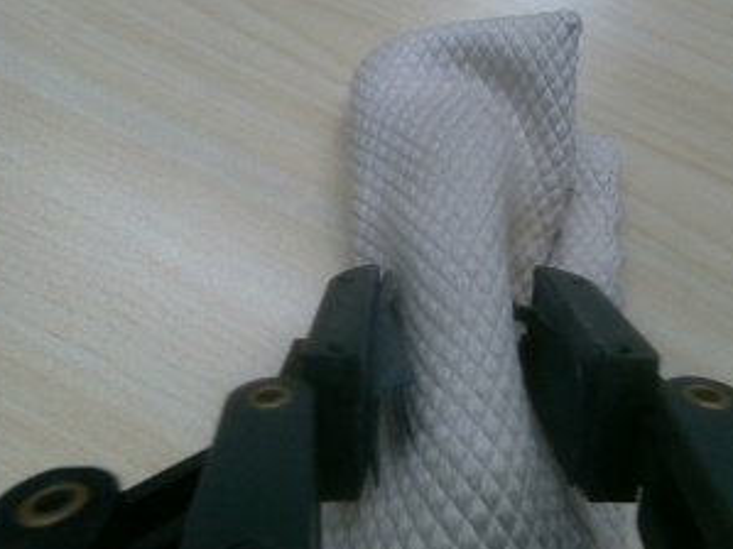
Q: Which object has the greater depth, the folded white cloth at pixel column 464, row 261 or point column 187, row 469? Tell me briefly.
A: The folded white cloth at pixel column 464, row 261 sits farther back.
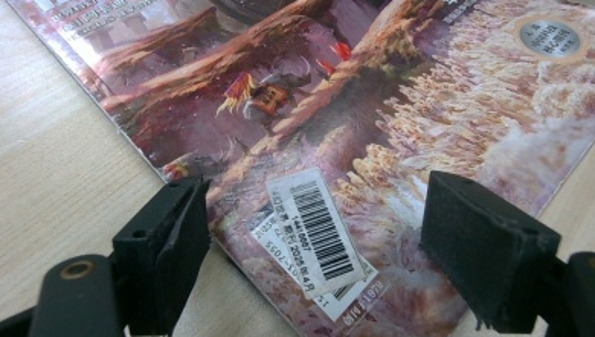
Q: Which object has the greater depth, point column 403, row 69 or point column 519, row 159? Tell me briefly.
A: Point column 403, row 69 sits farther back.
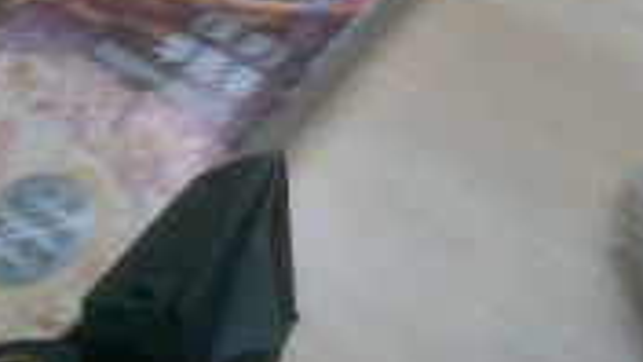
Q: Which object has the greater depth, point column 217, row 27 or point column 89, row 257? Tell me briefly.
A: Point column 217, row 27 sits farther back.
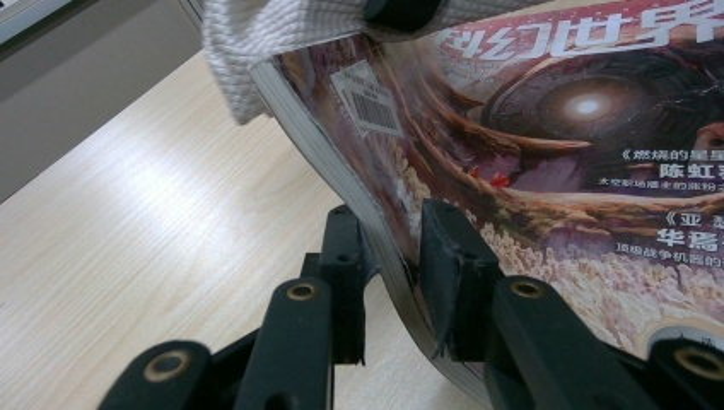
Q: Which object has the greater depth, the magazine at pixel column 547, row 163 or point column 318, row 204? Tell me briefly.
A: Point column 318, row 204 sits farther back.
